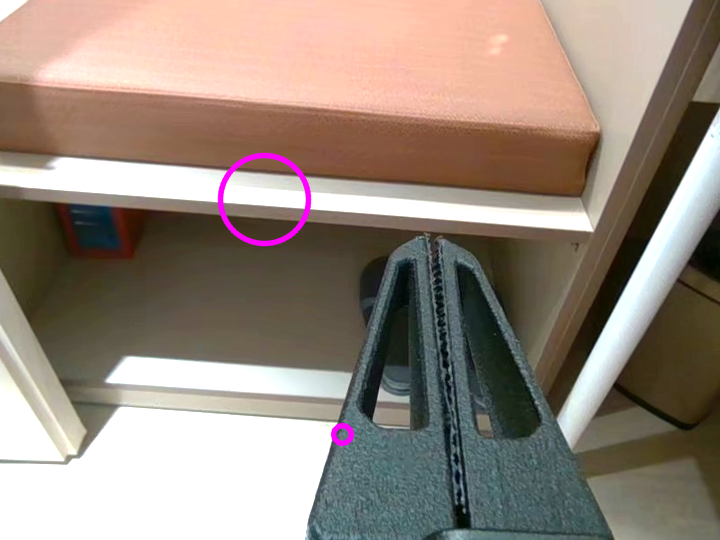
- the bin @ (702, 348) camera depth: 83 centimetres
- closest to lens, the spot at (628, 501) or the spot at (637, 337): the spot at (637, 337)
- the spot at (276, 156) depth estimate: 63 centimetres
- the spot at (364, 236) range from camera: 110 centimetres
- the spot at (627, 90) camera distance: 56 centimetres
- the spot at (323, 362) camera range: 91 centimetres
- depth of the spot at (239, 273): 103 centimetres
